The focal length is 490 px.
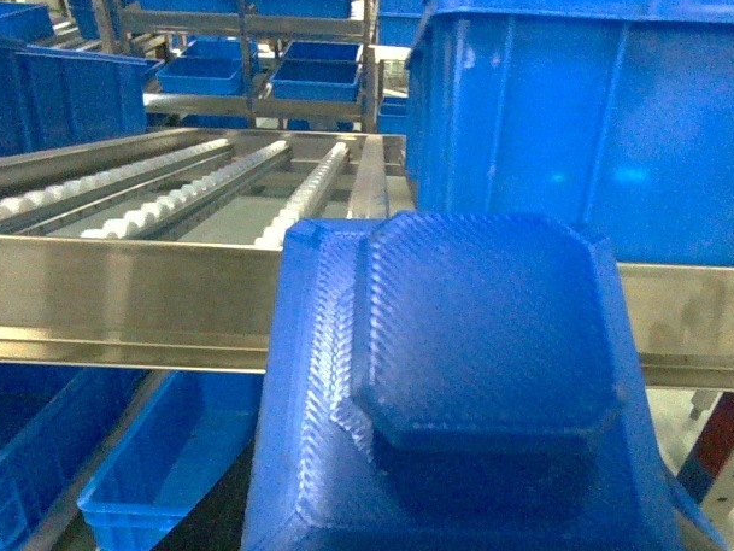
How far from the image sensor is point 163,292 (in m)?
0.336

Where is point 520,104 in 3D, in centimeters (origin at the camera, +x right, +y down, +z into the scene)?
(9.4, -10.5, 29.9)

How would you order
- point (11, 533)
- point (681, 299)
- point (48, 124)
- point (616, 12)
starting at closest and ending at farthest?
point (616, 12) → point (681, 299) → point (11, 533) → point (48, 124)

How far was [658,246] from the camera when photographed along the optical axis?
33.1cm

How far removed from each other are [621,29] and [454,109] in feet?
0.334

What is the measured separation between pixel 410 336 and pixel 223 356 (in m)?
0.319

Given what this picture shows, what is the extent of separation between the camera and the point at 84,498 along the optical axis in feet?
1.967

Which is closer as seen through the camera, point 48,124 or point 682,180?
point 682,180

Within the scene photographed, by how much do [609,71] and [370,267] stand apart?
0.955ft

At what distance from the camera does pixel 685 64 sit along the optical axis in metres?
0.285

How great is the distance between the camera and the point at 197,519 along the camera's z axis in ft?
0.232

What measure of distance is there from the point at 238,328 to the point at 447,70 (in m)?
0.221

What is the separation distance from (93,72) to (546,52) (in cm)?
96.5

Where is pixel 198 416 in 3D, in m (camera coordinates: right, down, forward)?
(-0.345, 0.290, 1.000)

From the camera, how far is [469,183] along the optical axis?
0.319 meters

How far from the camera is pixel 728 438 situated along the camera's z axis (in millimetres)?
625

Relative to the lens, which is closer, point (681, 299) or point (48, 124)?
point (681, 299)

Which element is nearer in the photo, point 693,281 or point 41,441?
point 693,281

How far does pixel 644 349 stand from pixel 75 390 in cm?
85.9

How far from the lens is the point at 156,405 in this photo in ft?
2.606

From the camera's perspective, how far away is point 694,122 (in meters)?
0.297

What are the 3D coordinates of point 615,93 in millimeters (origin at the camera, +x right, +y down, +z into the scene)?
(150, -110, 293)

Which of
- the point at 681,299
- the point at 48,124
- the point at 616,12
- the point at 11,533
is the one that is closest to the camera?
the point at 616,12
